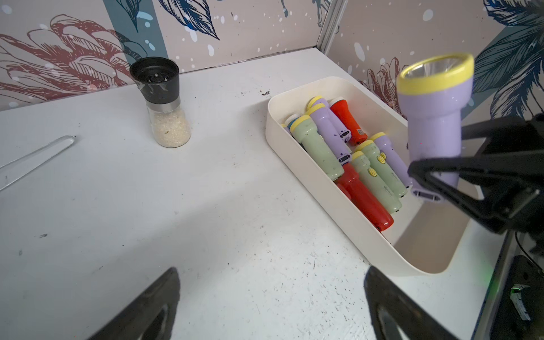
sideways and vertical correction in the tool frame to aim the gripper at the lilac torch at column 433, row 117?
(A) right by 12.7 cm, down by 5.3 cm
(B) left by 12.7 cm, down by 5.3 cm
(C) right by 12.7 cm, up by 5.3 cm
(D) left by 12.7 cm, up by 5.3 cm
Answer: C
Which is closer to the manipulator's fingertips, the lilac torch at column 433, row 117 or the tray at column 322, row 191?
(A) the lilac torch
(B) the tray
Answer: A
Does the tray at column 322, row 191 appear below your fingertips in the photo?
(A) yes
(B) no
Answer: B
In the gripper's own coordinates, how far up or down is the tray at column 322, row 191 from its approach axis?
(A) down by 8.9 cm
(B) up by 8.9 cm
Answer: A
